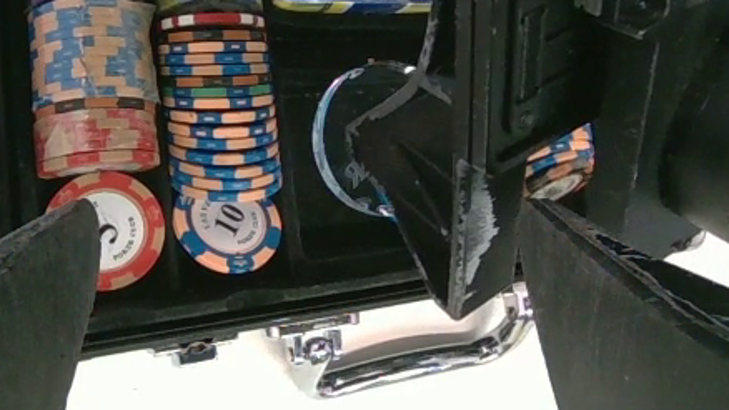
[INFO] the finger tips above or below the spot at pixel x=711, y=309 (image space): above
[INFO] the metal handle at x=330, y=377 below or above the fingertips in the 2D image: below
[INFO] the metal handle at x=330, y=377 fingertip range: 15.0 cm
